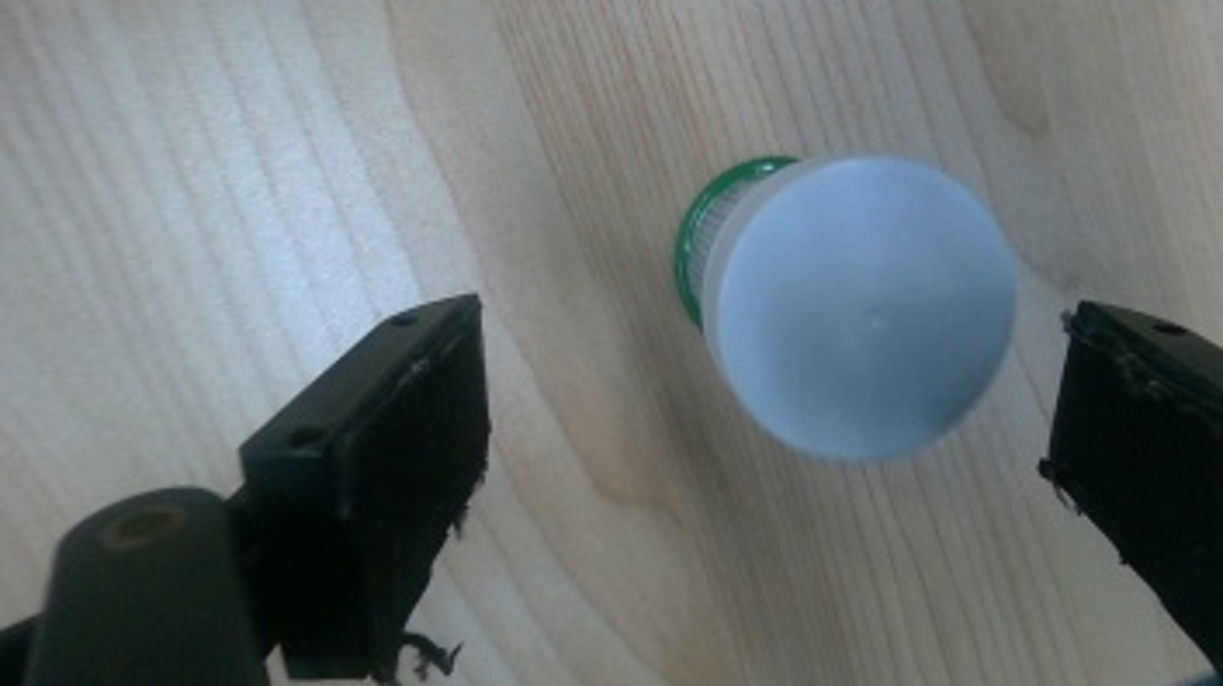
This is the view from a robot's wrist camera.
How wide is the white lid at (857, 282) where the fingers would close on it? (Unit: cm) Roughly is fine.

My estimate is 4 centimetres.

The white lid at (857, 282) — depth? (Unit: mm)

92 millimetres or so.

